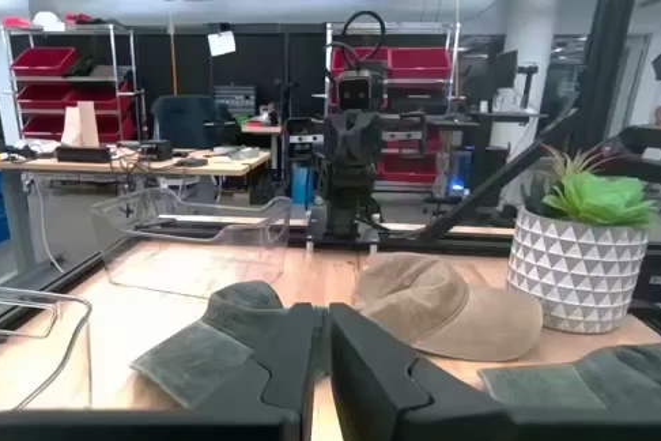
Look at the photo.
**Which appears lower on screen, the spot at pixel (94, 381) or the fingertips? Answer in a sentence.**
The spot at pixel (94, 381) is lower in the image.

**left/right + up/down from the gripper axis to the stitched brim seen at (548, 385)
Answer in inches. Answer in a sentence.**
The gripper should go 8.3 inches right and 6.9 inches down.

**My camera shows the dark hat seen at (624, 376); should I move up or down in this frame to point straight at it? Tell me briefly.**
Down, in the camera frame.

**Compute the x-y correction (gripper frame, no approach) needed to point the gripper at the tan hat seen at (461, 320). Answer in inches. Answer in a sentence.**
The alignment correction needed for the tan hat seen at (461, 320) in the end effector's frame is 6.9 inches right and 6.7 inches down.

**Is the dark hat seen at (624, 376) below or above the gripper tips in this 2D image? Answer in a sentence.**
The dark hat seen at (624, 376) appears below the gripper tips in the 2D image.

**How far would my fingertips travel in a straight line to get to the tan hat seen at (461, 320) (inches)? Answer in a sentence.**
It's 15.4 inches.

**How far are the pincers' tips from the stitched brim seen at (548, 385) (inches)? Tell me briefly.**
approx 13.5 inches

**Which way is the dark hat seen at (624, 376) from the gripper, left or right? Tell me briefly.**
The dark hat seen at (624, 376)? right.

